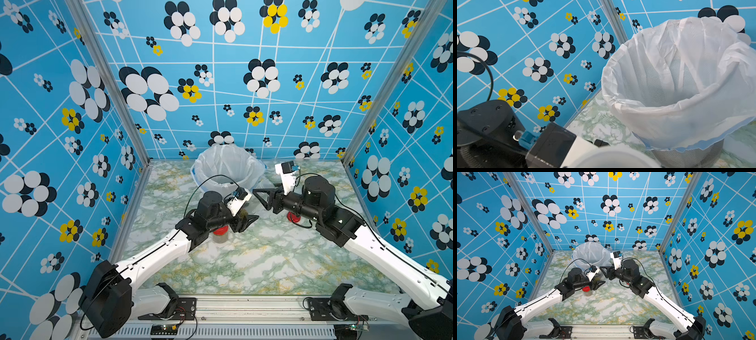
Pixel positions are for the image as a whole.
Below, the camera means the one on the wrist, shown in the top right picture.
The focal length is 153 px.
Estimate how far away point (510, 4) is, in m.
0.524
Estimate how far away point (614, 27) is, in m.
0.784
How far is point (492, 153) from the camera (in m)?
0.161
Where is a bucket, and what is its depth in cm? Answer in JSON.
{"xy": [677, 105], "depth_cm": 19.3}
